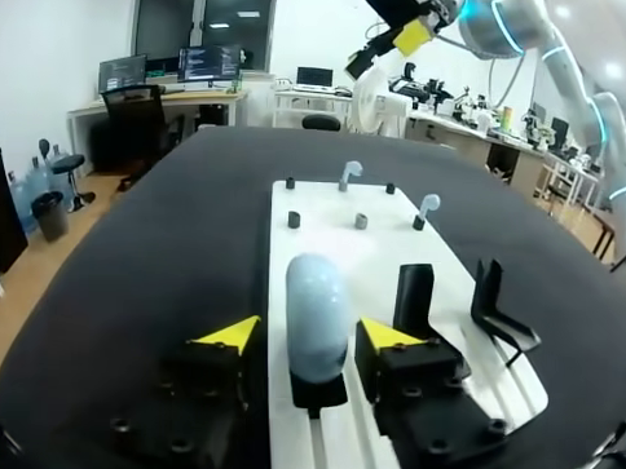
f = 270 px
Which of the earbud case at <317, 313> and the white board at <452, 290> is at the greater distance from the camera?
the white board
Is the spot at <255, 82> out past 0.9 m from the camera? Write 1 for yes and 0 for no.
1
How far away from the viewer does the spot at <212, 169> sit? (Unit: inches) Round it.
14 in
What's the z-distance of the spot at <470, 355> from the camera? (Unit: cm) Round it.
13 cm
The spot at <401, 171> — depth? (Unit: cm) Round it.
42 cm
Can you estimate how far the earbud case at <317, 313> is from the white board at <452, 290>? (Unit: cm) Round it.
14 cm
